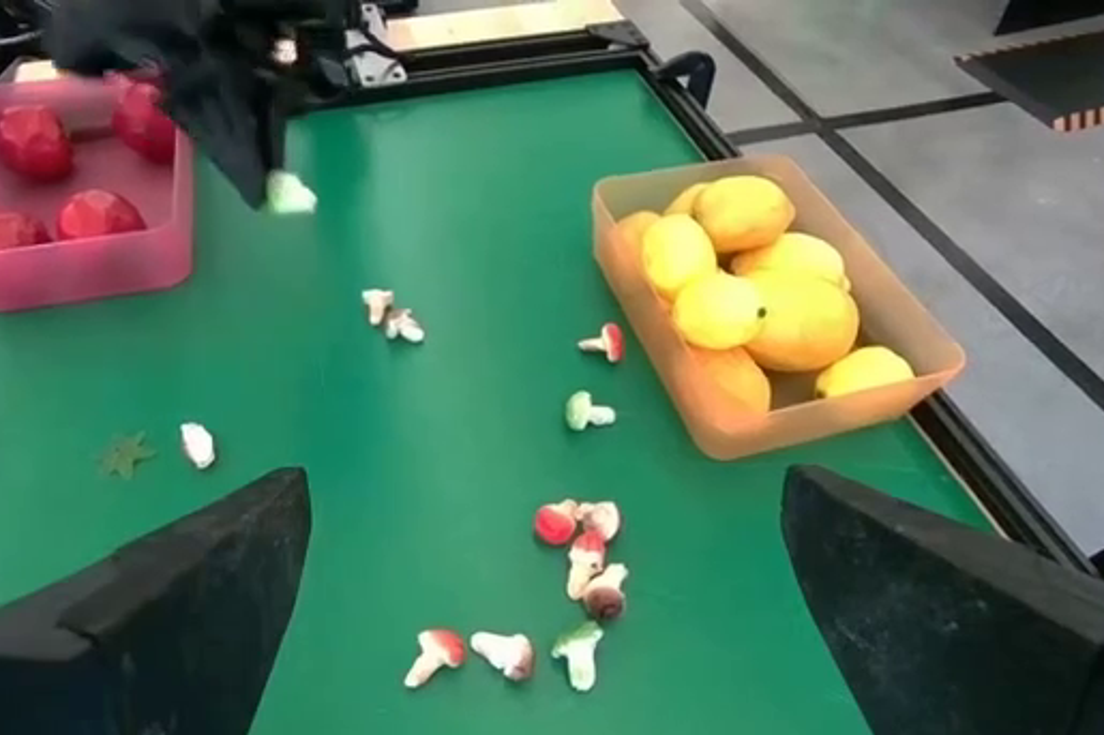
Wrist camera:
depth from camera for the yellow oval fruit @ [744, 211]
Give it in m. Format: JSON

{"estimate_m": 0.530}

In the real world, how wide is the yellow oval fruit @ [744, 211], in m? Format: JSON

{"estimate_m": 0.064}

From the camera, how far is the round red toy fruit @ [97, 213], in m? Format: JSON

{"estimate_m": 0.567}

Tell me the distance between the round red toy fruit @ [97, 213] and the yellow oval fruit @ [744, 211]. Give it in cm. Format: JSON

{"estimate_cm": 51.3}

